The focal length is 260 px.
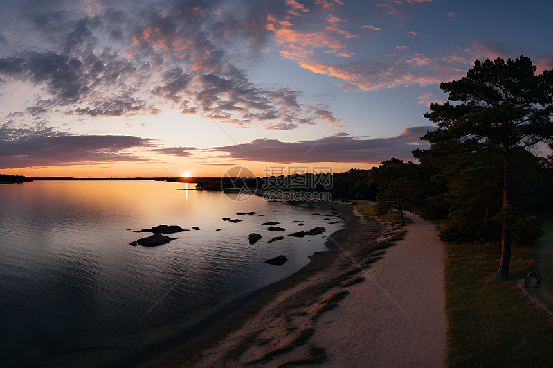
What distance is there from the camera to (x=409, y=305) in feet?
61.7

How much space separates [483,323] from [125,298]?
27.5 m

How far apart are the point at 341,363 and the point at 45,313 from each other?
23804 mm

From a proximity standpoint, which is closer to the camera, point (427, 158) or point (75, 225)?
point (427, 158)

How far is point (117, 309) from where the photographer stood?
22.4 m

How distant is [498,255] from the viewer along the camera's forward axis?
26.1 meters

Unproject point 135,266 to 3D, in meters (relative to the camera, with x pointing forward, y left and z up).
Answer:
(33.56, 17.80, -10.51)

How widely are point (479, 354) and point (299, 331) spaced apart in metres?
9.20

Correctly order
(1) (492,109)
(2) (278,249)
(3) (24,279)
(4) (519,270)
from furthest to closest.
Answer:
(2) (278,249)
(3) (24,279)
(4) (519,270)
(1) (492,109)

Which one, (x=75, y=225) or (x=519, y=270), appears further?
(x=75, y=225)

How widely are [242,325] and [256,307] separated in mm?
3122

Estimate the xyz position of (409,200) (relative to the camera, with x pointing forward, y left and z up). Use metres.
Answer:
(51.84, -25.99, -3.15)

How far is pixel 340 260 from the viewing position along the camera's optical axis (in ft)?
109

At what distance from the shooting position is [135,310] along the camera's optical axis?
72.8ft

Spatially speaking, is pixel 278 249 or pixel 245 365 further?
pixel 278 249

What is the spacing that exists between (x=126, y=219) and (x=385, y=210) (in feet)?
227

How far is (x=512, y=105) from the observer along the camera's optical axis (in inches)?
669

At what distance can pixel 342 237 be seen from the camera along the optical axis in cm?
4756

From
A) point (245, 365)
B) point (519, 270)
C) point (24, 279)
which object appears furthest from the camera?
point (24, 279)

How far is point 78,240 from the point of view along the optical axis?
48250 millimetres

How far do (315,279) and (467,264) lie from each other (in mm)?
14209

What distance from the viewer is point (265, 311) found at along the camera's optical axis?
20906mm

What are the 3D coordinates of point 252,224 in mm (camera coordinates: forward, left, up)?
(66250, 6031, -10132)
